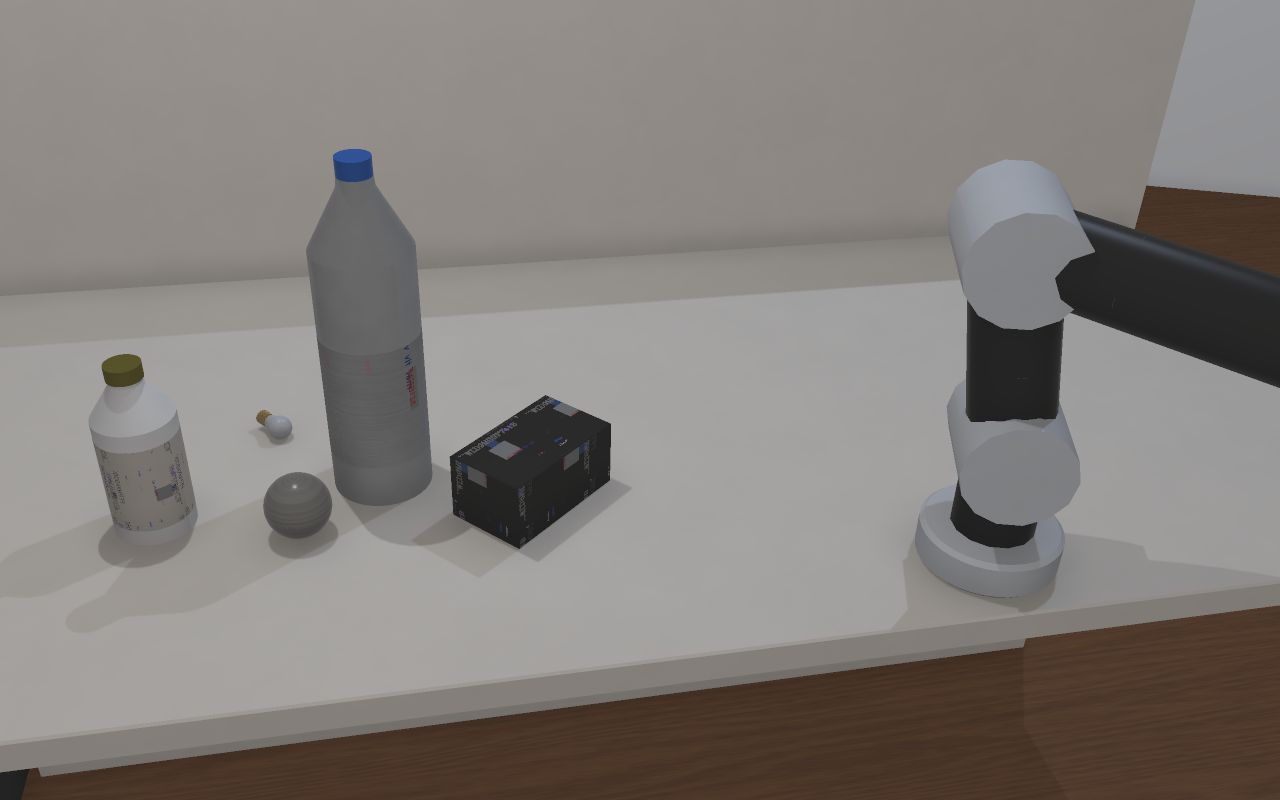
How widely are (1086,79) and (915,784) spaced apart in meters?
1.025

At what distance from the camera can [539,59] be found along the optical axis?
139.1 cm

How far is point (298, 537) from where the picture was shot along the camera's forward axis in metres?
1.043

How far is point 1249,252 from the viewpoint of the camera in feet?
11.353

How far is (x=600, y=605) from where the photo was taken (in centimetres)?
100.1

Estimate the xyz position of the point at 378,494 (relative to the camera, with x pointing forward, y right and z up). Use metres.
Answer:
(1.096, -0.231, -0.084)

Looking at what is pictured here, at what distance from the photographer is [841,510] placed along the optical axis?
111.8cm

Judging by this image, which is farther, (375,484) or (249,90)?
(249,90)

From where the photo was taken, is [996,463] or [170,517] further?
[170,517]

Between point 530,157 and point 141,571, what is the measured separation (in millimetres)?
668

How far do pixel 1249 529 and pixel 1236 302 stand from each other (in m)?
0.374

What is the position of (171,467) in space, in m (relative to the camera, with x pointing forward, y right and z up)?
(1.025, -0.387, -0.056)

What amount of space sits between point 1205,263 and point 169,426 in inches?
31.25

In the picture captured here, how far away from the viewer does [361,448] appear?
107.0cm

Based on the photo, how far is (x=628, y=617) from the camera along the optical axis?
3.248 ft

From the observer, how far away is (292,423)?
3.966ft
